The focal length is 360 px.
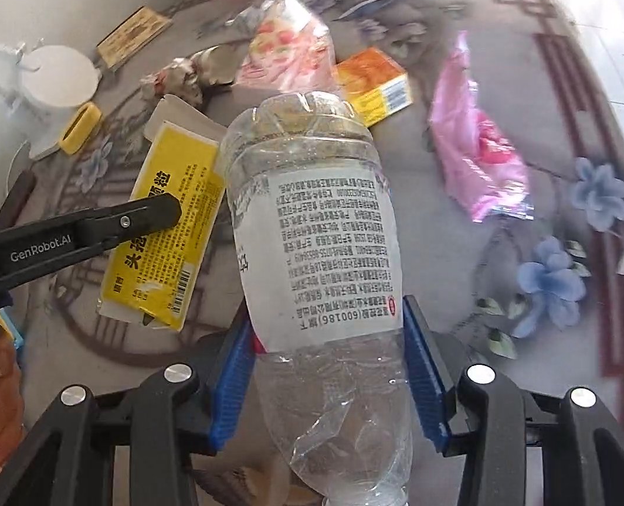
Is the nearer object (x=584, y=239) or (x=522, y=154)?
(x=584, y=239)

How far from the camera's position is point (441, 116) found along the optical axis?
0.829 ft

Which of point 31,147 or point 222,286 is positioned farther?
point 31,147

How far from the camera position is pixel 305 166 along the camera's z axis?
107mm

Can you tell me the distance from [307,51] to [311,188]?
217 mm

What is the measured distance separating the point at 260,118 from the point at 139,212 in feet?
0.28

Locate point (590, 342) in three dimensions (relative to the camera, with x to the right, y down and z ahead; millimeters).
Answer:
(184, 66, 183)

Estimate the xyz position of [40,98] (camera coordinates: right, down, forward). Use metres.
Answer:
(-0.456, -0.240, 0.429)

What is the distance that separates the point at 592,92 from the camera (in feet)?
0.81

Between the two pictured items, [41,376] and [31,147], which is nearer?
[41,376]

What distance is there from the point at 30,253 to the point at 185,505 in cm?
9.7

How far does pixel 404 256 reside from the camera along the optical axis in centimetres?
25.1

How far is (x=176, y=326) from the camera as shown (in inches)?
7.50

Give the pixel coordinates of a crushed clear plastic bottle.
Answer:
(315, 233)

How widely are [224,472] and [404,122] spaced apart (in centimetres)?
32.3

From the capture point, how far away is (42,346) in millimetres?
334

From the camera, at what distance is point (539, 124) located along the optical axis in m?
0.25

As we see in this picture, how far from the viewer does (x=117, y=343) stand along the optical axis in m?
0.30
